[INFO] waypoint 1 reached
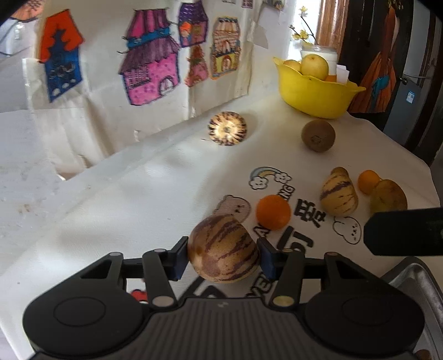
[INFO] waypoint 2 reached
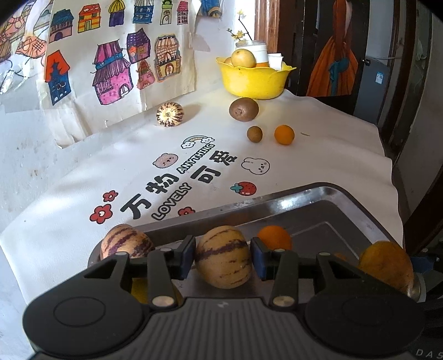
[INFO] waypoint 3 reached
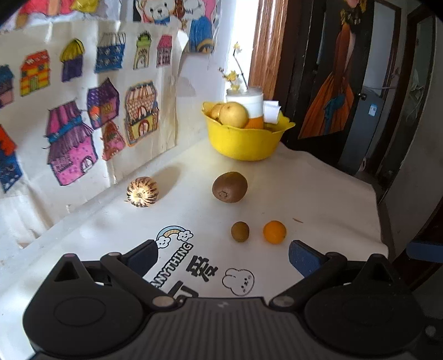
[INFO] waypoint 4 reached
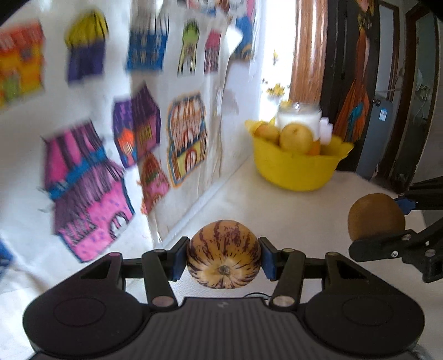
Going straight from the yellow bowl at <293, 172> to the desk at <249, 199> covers 9.2 centimetres.
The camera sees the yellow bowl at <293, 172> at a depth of 33.8 centimetres.
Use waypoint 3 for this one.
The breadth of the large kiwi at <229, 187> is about 5.4 centimetres.
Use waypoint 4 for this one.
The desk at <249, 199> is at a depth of 35.9 centimetres.
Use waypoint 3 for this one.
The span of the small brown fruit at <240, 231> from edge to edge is 2.7 centimetres.
